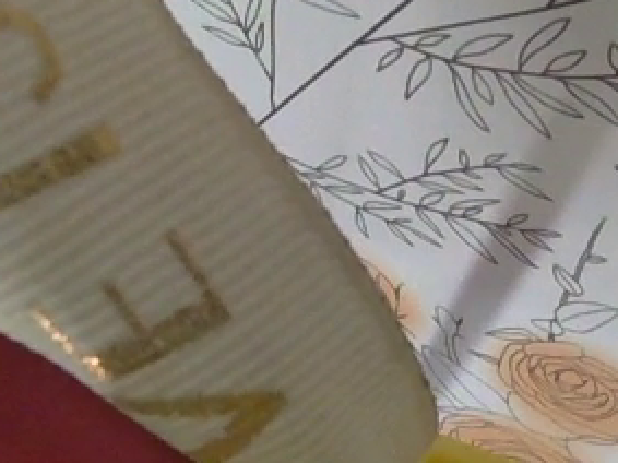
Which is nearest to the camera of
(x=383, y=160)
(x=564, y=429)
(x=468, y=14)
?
(x=468, y=14)

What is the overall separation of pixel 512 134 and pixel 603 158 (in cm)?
1.1

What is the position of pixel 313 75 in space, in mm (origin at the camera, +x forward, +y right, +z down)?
(113, 1, -21)

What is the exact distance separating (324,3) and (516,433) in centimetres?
9.7

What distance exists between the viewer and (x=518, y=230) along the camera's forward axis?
0.114 m

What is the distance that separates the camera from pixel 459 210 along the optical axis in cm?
11.9

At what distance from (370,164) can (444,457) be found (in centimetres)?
4.9

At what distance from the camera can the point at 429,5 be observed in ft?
0.302

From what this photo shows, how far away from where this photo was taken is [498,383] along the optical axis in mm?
151

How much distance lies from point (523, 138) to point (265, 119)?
4.3 cm

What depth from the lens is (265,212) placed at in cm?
5.2

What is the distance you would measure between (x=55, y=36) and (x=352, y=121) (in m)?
0.073

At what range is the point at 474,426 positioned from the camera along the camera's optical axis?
0.557ft

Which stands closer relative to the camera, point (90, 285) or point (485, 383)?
point (90, 285)

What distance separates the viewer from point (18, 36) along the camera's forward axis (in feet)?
0.147

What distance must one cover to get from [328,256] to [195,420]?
0.012 meters

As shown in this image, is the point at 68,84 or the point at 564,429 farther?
the point at 564,429

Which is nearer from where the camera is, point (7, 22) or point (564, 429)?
point (7, 22)

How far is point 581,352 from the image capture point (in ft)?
0.423

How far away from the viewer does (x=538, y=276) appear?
12.0cm

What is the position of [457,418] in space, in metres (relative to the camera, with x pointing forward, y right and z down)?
(0.171, 0.029, 0.037)

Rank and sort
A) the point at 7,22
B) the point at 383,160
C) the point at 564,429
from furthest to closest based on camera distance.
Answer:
the point at 564,429, the point at 383,160, the point at 7,22

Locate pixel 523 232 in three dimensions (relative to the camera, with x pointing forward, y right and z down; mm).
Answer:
(114, 29, 0)
